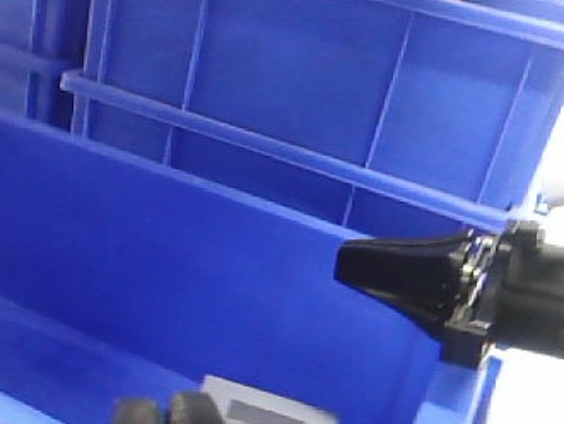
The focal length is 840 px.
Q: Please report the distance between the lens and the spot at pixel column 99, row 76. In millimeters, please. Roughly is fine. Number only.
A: 846
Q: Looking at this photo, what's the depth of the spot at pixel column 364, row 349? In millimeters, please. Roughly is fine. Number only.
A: 635
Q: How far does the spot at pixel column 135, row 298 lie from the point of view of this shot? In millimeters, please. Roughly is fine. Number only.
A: 695
